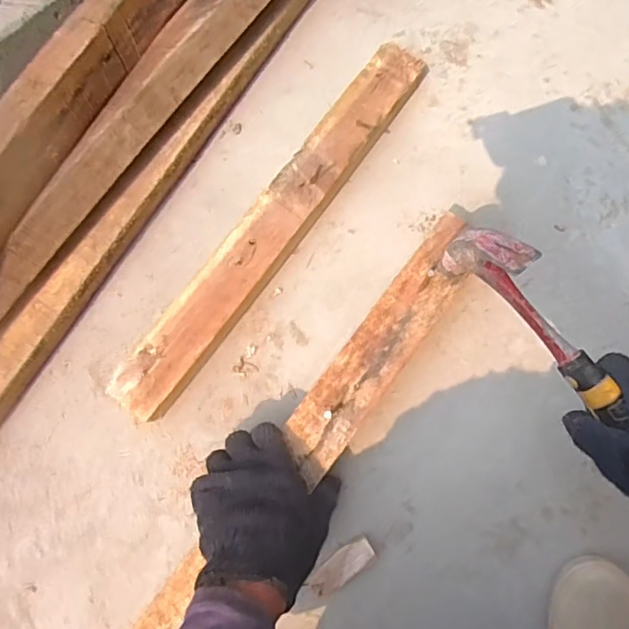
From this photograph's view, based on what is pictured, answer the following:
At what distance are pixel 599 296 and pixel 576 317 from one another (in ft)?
0.119

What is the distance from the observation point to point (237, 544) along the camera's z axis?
378mm

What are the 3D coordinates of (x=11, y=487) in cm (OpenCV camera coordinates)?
(-28.7, 16.4, 50.4)

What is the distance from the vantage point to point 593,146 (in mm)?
595

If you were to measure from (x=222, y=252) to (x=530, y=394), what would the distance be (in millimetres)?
331

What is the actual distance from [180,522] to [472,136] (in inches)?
19.78

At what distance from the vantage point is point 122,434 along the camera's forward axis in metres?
0.514

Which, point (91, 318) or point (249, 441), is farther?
point (91, 318)

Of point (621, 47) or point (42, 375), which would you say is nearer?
point (42, 375)

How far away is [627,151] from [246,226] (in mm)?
431

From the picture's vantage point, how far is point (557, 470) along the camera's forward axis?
0.507 meters

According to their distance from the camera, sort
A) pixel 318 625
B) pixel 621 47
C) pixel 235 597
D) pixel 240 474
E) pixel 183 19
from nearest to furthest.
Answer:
pixel 235 597, pixel 240 474, pixel 318 625, pixel 183 19, pixel 621 47

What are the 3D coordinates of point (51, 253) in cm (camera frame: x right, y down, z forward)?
(-24.7, -5.7, 50.0)

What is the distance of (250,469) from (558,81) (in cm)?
54.7

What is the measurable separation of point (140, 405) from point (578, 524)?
0.424 meters

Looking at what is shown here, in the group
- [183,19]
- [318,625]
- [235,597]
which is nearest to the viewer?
[235,597]

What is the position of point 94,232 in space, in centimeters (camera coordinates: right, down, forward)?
(-21.6, -8.1, 52.3)

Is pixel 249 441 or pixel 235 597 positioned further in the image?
pixel 249 441

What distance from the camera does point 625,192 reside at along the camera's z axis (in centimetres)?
58.0

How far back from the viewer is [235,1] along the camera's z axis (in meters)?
0.523

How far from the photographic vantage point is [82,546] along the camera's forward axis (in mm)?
490

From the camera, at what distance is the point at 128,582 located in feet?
1.594

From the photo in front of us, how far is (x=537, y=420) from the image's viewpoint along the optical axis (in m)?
0.518
